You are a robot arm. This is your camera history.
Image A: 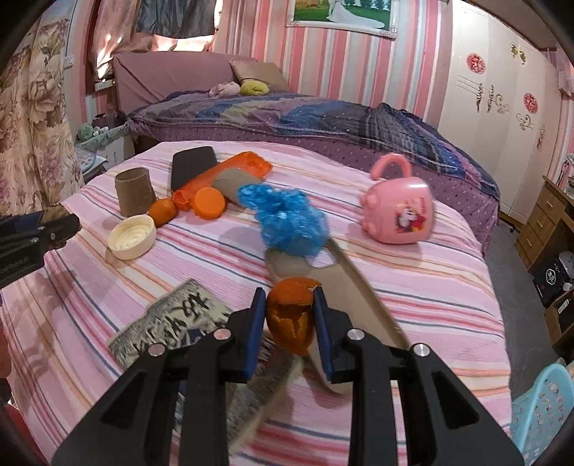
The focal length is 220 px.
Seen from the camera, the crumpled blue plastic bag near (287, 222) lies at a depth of 19.5 cm.
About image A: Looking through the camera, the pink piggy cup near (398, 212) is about 20.6 cm away.
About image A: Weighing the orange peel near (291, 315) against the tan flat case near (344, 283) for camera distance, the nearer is the orange peel.
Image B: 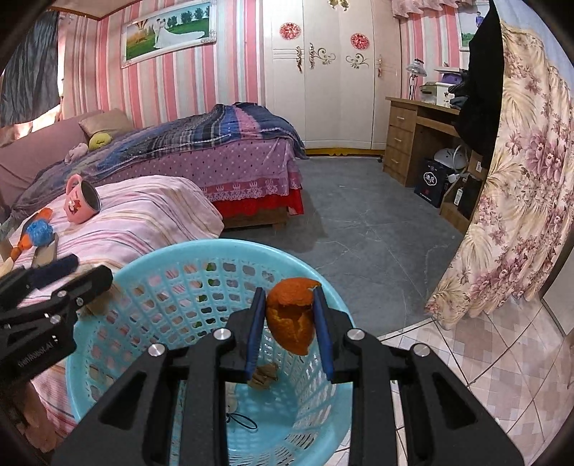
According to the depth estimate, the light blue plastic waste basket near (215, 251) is 23.3 cm from the camera.
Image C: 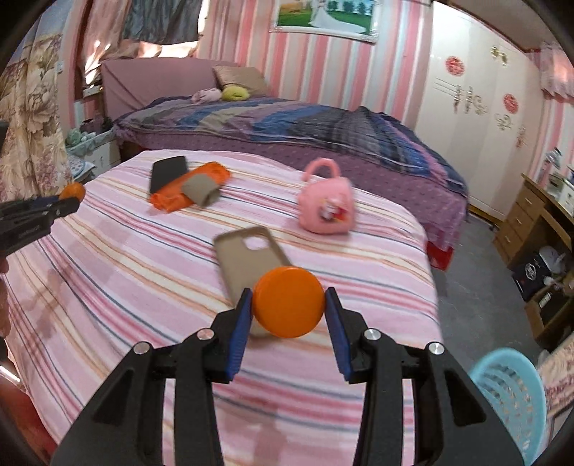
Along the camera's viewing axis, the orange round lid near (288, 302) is 10.9 cm out.
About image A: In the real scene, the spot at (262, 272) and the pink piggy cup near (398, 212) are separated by 14.9 cm, point to point.
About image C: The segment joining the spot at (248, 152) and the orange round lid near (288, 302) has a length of 90.7 cm.
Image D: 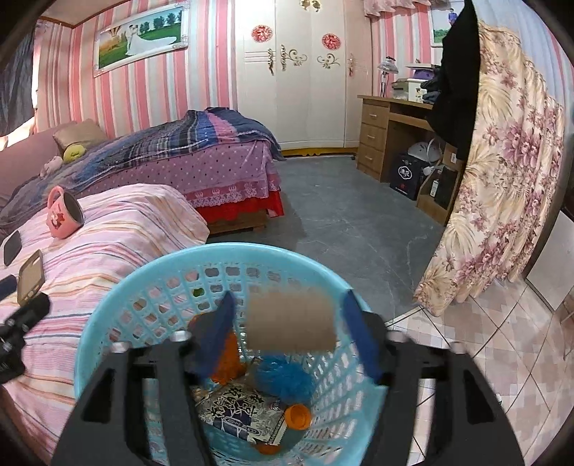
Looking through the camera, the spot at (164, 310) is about 21.4 cm away.
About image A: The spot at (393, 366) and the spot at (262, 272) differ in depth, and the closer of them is the spot at (393, 366).
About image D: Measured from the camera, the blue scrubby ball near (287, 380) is 25.2 cm away.
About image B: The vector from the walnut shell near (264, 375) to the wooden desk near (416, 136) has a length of 181.1 cm.
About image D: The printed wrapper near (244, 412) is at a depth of 22.5 cm.
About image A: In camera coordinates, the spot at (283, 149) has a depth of 38.3 cm.
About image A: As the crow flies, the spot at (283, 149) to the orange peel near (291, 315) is 33.9 cm.
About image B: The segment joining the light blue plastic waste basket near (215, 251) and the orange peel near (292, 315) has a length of 15.1 cm.
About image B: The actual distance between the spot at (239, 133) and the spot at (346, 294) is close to 77.1 cm.
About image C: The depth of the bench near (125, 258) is 22.7 cm.
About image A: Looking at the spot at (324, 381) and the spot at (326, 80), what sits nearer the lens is the spot at (324, 381).
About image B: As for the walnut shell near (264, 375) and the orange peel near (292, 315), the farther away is the walnut shell.
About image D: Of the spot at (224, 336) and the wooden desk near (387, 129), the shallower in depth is the spot at (224, 336).
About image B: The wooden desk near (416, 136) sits 139.2 cm from the camera.
